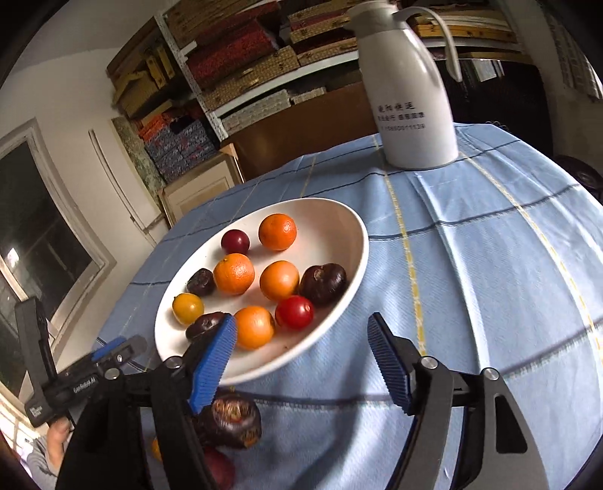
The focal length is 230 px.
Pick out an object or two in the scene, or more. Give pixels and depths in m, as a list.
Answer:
- cloth-covered counter [490,264]: 0.156 m
- jug [410,98]: 0.254 m
- fruits [279,281]: 0.202 m
- plate [350,222]: 0.234 m

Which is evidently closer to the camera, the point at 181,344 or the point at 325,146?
the point at 181,344

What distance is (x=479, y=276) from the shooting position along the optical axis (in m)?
0.155

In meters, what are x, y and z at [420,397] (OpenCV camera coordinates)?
(0.040, 0.048, 0.061)

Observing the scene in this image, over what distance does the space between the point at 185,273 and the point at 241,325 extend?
0.587 feet

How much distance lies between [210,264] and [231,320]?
0.236 m

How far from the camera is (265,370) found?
0.136m

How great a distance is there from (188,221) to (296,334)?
57.1 cm

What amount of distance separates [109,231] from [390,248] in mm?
1484

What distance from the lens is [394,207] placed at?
277mm

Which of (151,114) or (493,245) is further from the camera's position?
(151,114)

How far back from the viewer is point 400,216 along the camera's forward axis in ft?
0.844

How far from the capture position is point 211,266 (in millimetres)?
321

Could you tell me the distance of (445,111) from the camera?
259 millimetres

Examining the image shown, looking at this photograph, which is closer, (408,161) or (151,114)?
(408,161)

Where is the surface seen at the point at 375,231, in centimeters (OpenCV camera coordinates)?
(8.1, -2.8, 25.2)

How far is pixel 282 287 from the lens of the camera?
20.1cm

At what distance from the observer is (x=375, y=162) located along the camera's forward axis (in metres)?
0.403
